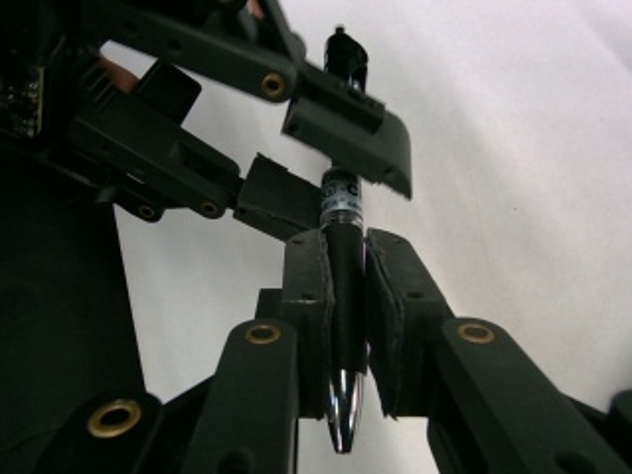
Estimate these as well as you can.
What depth does the camera see the surface at (192, 237) at?
=> 210 millimetres.
What's the length of the vector from the surface at (445, 289) to the surface at (376, 340)?
=> 109 millimetres.
Find the depth of the surface at (141, 44).
=> 98 millimetres.
Camera-to-surface at (119, 99) range?
=> 125 millimetres.
depth of the surface at (36, 253)
=> 240 millimetres.
Can you estimate how far the surface at (119, 99) is from the surface at (141, 44)?
=> 32 millimetres.
